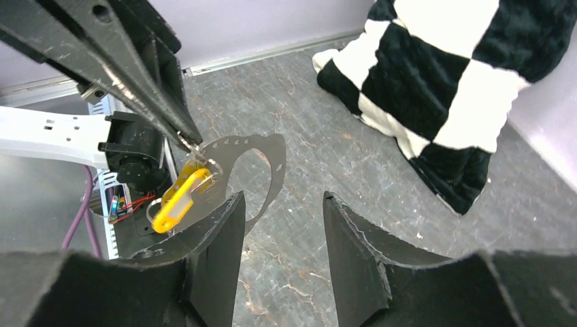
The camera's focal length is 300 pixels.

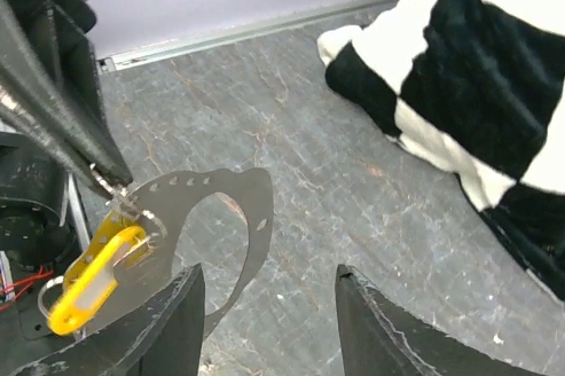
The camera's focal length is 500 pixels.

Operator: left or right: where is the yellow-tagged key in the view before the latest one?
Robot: left
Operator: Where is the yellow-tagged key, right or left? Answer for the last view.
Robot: left
